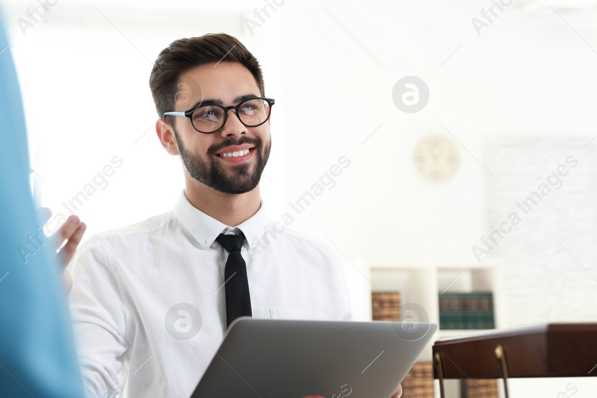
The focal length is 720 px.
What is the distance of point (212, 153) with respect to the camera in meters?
2.42

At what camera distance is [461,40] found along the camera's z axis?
5.34 meters

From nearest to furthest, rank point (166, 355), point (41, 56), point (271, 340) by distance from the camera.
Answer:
point (271, 340), point (166, 355), point (41, 56)

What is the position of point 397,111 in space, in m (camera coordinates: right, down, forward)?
(0.70, -0.62, 5.10)

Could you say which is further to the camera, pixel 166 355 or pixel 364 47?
pixel 364 47

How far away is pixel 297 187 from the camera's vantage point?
4763 mm

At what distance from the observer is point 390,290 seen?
14.9 feet

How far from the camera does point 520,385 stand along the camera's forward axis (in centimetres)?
474

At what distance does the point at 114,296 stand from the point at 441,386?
4.23 ft

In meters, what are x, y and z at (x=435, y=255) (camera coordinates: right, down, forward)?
(0.95, 0.39, 4.98)

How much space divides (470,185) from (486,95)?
70 cm

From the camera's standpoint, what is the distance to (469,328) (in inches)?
180

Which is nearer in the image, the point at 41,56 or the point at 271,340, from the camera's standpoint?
the point at 271,340

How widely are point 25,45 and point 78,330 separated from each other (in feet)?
9.98

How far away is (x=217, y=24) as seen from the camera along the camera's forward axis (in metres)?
5.19

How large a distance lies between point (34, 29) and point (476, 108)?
313cm

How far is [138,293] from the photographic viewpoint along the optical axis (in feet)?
7.28

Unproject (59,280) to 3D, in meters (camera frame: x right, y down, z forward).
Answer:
(-0.12, 0.04, 0.35)

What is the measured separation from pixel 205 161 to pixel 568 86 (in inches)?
155

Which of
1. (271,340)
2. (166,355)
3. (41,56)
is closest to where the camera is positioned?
(271,340)

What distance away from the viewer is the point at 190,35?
5066 millimetres

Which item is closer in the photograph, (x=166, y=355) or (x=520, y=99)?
(x=166, y=355)

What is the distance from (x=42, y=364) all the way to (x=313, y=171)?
4520 millimetres
